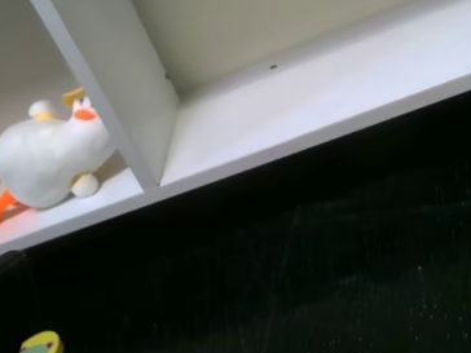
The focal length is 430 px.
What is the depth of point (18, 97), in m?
0.456
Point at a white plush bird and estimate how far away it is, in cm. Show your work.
Position in the image: (52, 150)
Edge pixels: (15, 124), (45, 207)
Apparent size = sqrt((45 - 15)**2 + (207 - 124)**2) = 88 px
True size ~ 7.4 cm
Distance from the camera = focal length * true size / apparent size = 430 * 7.4 / 88 = 36.2 cm
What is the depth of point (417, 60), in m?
0.342
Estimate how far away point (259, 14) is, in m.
0.469
